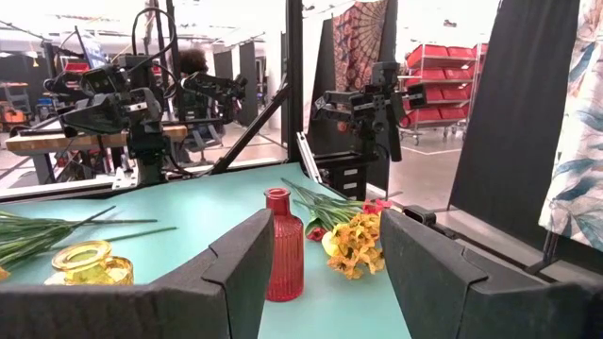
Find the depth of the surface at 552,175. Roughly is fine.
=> From the lens, the surface at 552,175 is about 6 ft away.
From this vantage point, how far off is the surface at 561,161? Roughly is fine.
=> The surface at 561,161 sits 6 ft from the camera.
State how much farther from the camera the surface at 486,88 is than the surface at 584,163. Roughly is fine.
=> From the viewpoint, the surface at 486,88 is farther than the surface at 584,163 by approximately 2 ft.
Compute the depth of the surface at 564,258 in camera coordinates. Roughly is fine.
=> The distance between the lens and the surface at 564,258 is 6 ft.
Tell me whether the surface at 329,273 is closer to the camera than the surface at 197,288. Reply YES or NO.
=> NO.
